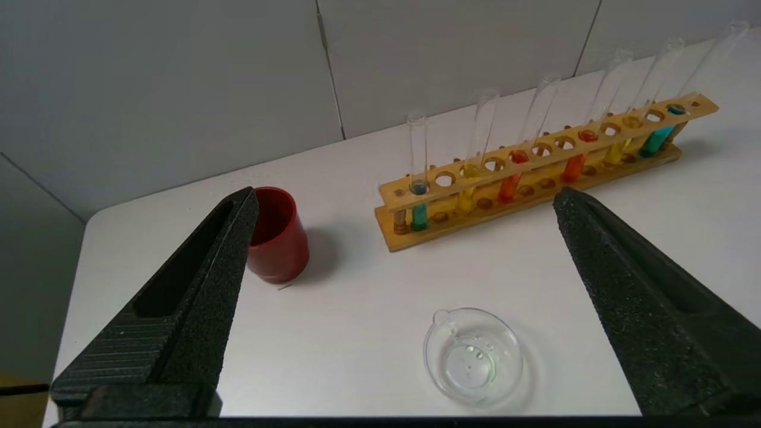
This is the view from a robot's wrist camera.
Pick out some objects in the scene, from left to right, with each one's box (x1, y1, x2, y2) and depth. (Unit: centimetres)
1. red cup: [247, 187, 309, 284], 40.4 cm
2. wooden test tube rack: [375, 95, 718, 252], 42.3 cm
3. clear glass beaker: [424, 308, 523, 408], 38.4 cm
4. glass test tube: [457, 89, 499, 215], 33.8 cm
5. glass test tube: [498, 73, 561, 203], 35.1 cm

